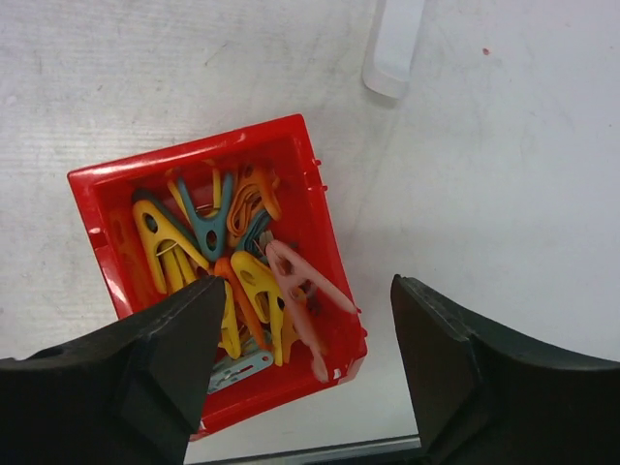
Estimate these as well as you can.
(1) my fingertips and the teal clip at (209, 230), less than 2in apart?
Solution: no
